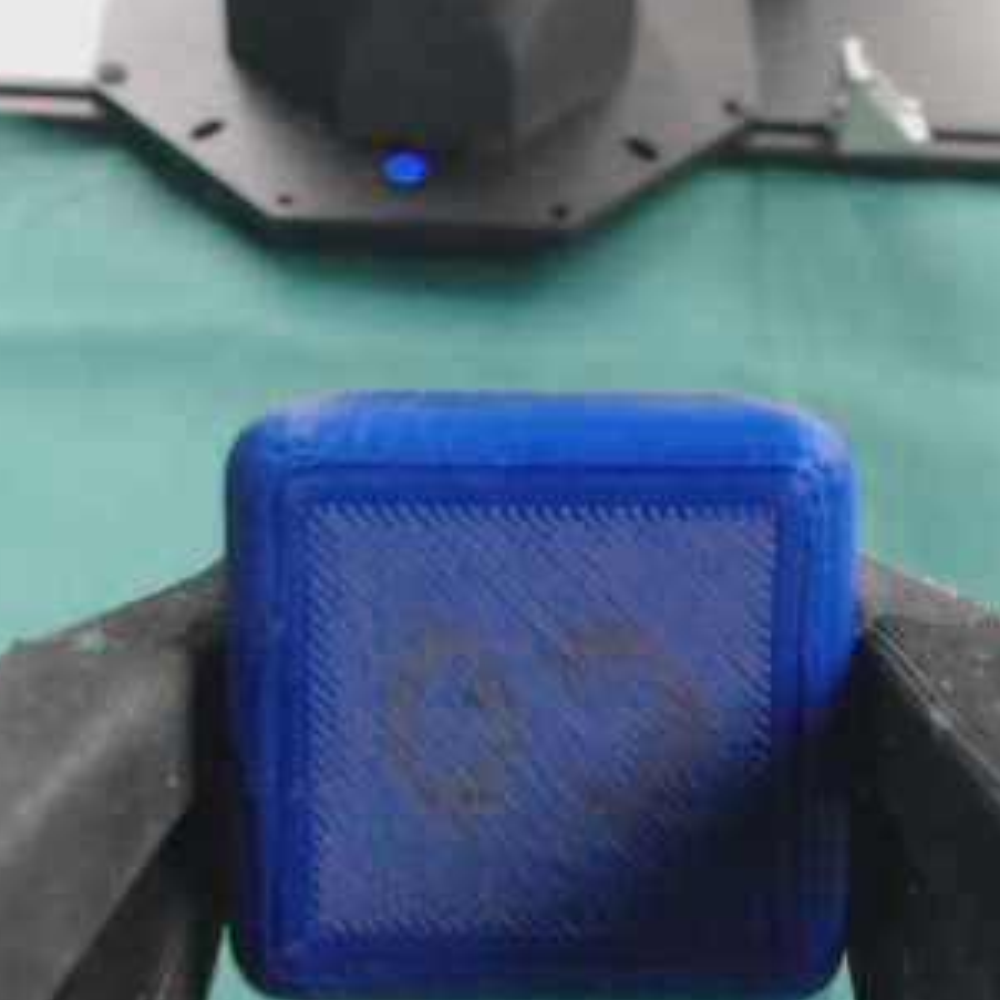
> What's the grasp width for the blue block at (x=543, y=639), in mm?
approximately 41 millimeters
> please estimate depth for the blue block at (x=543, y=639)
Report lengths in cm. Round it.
approximately 14 centimeters
